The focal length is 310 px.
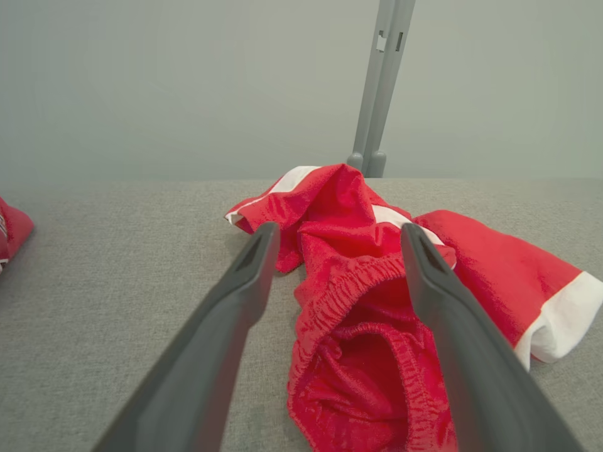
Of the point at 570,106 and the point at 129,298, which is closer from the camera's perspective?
the point at 129,298

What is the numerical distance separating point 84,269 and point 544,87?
915 mm

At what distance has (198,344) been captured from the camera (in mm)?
68

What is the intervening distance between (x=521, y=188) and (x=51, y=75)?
2.304 ft

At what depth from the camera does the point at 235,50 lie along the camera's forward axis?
49.3cm

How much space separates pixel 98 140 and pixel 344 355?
55.7 cm

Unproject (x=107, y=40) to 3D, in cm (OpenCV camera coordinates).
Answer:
(-28.3, -27.2, 45.1)

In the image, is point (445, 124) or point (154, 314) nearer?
point (154, 314)

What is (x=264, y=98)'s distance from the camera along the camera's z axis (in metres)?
0.548

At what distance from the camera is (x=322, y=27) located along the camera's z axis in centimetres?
49.6

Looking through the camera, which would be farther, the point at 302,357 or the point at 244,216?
the point at 244,216

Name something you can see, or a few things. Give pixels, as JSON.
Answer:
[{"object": "waistband", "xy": [357, 292]}]

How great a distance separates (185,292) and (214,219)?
0.284 ft

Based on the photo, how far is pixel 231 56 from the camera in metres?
0.497

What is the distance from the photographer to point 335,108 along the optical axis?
0.584 meters

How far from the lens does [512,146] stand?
738mm

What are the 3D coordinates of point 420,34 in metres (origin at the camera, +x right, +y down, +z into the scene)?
(0.221, -0.357, 0.535)

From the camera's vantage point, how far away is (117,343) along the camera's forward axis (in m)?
0.204
